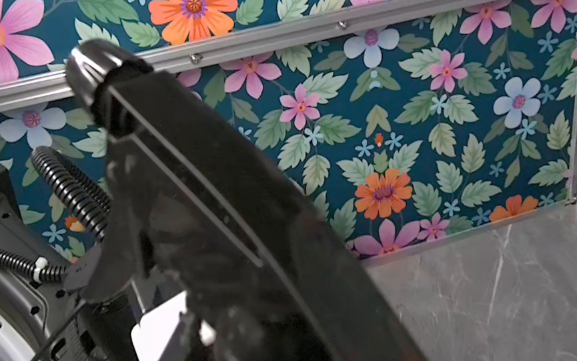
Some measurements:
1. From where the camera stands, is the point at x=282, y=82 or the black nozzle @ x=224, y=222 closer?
black nozzle @ x=224, y=222
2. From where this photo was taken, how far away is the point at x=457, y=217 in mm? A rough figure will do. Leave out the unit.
865
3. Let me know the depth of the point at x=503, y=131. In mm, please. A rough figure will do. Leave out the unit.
798
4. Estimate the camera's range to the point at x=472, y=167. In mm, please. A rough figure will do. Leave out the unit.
819
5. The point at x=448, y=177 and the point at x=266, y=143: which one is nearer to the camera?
point at x=266, y=143
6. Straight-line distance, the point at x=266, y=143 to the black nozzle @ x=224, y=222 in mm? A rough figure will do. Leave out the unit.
636
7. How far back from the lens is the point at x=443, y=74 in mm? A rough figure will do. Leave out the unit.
716
